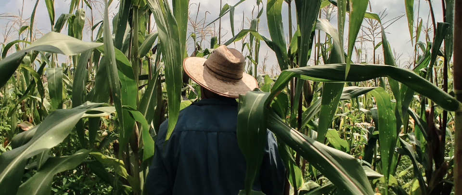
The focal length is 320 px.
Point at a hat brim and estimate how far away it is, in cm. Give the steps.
Pixel: (215, 83)
Opposite edges: (183, 66), (257, 87)
Span in the image = sqrt((257 - 183)^2 + (87 - 66)^2) = 77 px
Actual span: about 37.4 cm
Distance from the camera = focal length * actual span / span in the image = 320 * 37.4 / 77 = 155.4 cm
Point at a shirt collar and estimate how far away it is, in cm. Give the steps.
Pixel: (217, 101)
Opposite edges: (192, 103), (237, 101)
Span in the image = sqrt((237 - 192)^2 + (103 - 101)^2) = 45 px
Actual span: about 21.2 cm
Distance from the camera = focal length * actual span / span in the image = 320 * 21.2 / 45 = 150.8 cm
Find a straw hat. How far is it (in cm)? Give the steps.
Pixel: (221, 72)
Opposite edges: (183, 61), (257, 84)
Span in the image = sqrt((257 - 183)^2 + (84 - 61)^2) = 77 px
Actual span: about 37.7 cm
Distance from the camera = focal length * actual span / span in the image = 320 * 37.7 / 77 = 156.7 cm
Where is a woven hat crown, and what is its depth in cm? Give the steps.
Pixel: (225, 64)
Opposite edges: (208, 57), (243, 71)
Span in the image = sqrt((243 - 208)^2 + (71 - 57)^2) = 38 px
Actual span: about 18.1 cm
Distance from the camera = focal length * actual span / span in the image = 320 * 18.1 / 38 = 152.4 cm
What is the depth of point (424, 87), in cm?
83.8
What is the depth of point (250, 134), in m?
0.877
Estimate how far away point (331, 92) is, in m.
1.104
